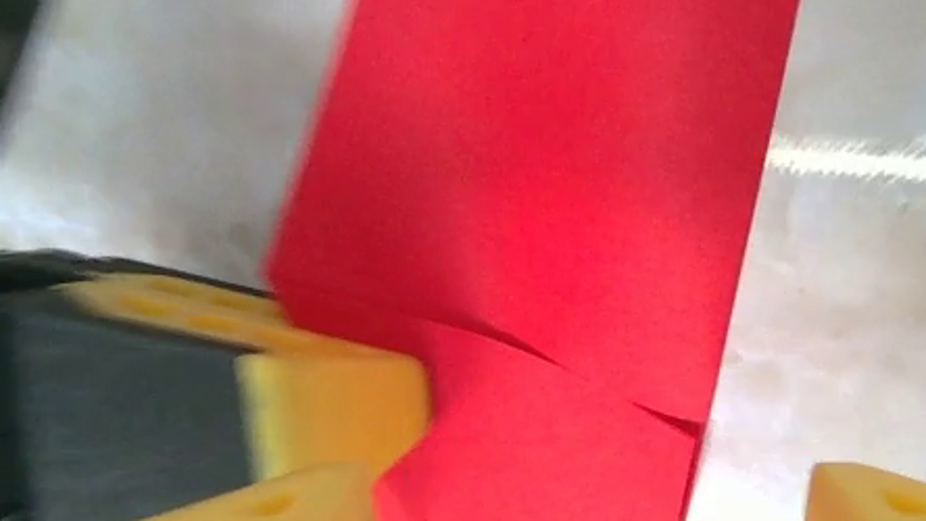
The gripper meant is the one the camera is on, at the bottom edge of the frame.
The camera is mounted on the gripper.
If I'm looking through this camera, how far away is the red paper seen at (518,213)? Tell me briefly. About 15.8 cm.
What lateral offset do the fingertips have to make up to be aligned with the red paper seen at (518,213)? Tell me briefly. Just about 1.3 cm to the left.
